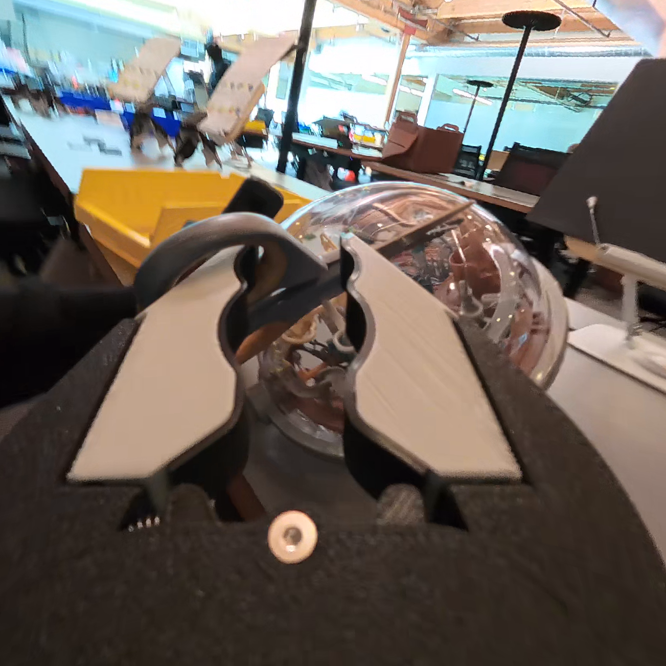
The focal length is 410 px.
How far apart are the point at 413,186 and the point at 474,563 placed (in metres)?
0.24

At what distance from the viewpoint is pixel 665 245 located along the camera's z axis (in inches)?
20.64

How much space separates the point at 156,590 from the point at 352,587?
2.3cm

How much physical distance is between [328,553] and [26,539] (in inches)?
1.60

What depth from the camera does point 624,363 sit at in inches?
23.37

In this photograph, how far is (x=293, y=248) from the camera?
126mm

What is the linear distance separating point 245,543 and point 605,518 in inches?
1.98

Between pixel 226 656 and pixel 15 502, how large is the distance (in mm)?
38

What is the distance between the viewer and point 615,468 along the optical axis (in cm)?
39.4

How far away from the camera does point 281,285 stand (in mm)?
137

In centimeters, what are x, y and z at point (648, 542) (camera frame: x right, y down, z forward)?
(4.2, 2.7, 6.3)

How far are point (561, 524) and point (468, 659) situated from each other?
2.5 centimetres

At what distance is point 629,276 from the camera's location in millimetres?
545

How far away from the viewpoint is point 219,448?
71 millimetres

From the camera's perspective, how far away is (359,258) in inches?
4.62

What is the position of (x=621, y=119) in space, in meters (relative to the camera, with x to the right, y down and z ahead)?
(0.423, -0.321, 0.599)

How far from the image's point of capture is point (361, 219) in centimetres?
24.2

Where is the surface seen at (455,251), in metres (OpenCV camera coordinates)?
(0.069, -0.050, 0.238)
